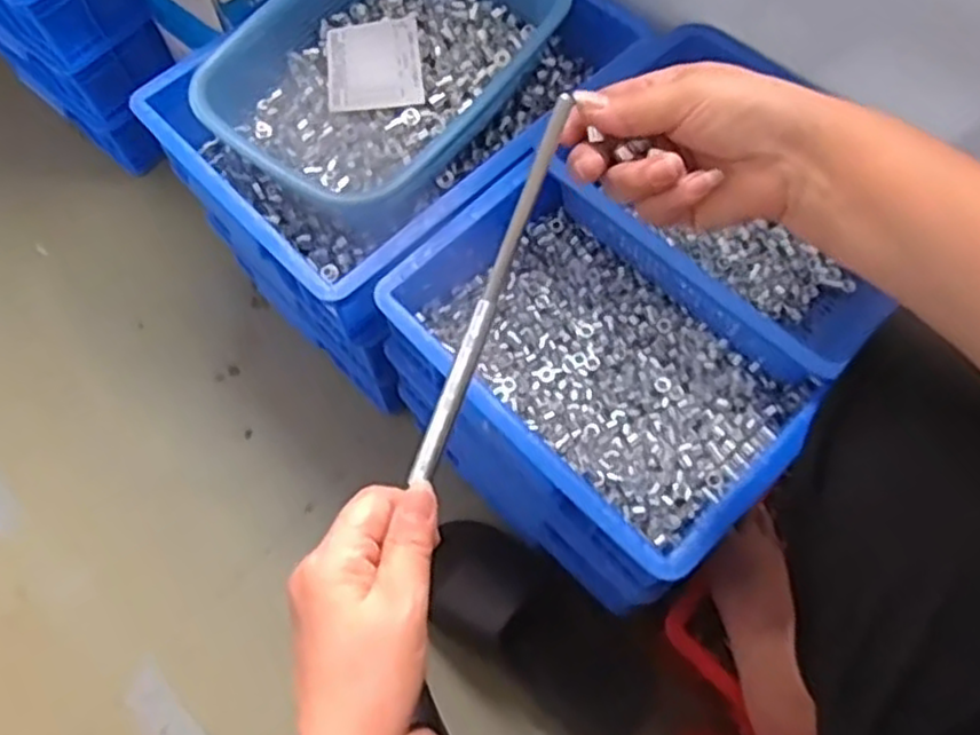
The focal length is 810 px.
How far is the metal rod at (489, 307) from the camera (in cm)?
39.4
